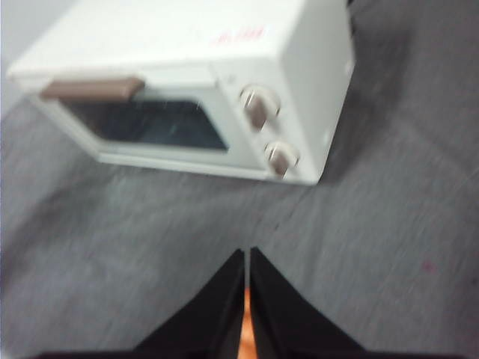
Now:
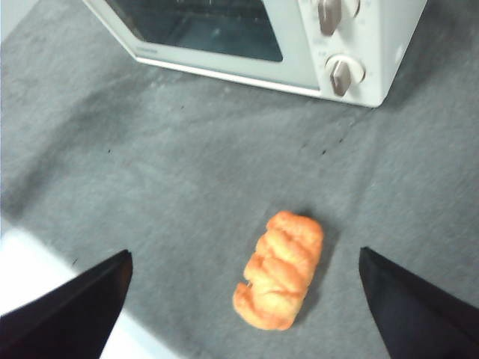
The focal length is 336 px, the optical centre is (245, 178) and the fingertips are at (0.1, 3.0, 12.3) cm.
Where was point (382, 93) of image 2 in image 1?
[317, 172]
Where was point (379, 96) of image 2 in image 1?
[315, 175]
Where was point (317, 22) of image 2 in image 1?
[248, 120]
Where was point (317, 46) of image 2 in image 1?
[253, 138]
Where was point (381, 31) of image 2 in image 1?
[301, 123]
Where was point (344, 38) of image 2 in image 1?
[274, 130]
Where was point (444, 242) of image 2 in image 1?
[394, 304]
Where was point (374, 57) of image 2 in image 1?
[302, 144]
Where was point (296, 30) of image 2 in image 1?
[234, 126]
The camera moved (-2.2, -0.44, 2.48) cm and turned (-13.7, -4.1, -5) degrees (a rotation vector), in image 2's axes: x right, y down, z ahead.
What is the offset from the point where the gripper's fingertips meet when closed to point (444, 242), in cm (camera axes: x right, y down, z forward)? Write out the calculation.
Match in image 1: (394, 304)
Lens distortion: small
Without the rotation = (394, 304) rotated by (13.7, 4.1, 5) degrees = (405, 234)
Parallax in x = 405 - 444 = -39 px
Pixels from centre = 405 - 245 = 160 px
Depth = (focal length × move right - pixels from centre × move ahead) / parallax = (336 × (-2.2) - 160 × 2.48) / (-39) = (-739.2 - 396.8) / (-39) = -1136 / (-39) = 29.1 cm
Right of the camera = (x - centre x) × depth / focal length = (444 - 245) × 29.1 / 336 = 17.2 cm
Down from the camera = (y - centre y) × depth / focal length = (242 - 178) × 29.1 / 336 = 5.5 cm
From the fingertips = (right, down, depth) - fingertips = (17.2, 5.5, 29.1) - (0.1, 3.0, 12.3) = (17.1, 2.5, 16.8) cm
Is that point where the fingertips would close? no
